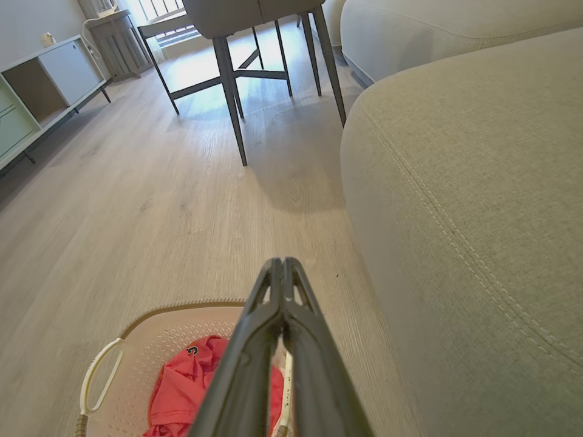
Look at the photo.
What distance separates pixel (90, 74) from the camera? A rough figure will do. 214 centimetres
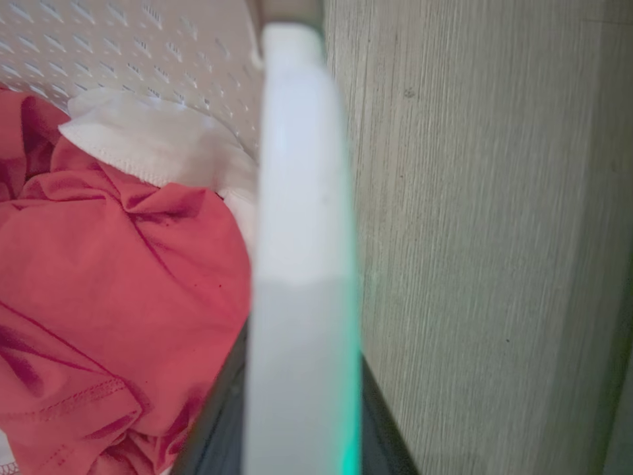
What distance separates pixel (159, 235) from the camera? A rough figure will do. 15 centimetres
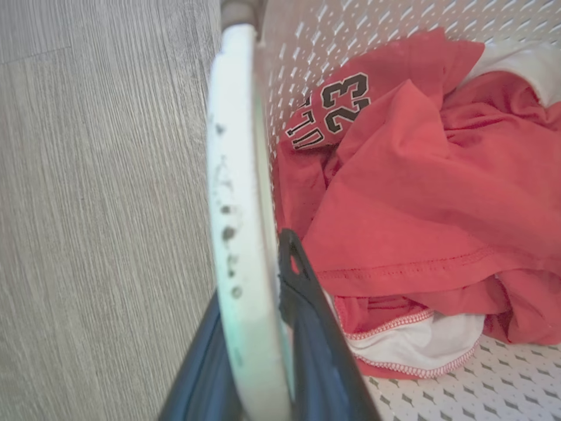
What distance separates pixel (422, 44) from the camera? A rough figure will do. 16 centimetres
